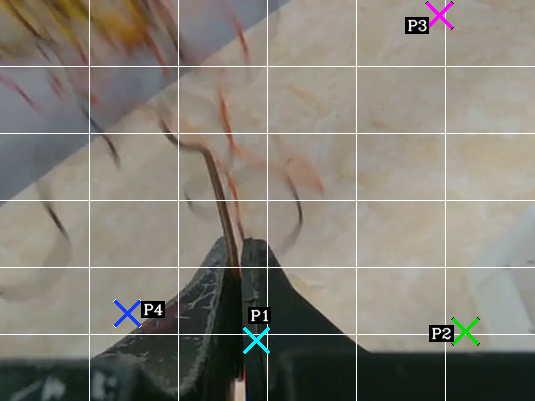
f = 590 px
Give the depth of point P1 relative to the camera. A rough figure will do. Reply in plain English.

Maybe 85 mm.

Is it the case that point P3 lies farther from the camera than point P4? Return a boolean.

True

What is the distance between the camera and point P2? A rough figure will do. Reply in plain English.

The depth is 360 mm.

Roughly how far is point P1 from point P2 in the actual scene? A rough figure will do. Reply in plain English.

~306 mm

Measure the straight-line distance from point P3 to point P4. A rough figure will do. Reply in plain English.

Straight line: 396 mm.

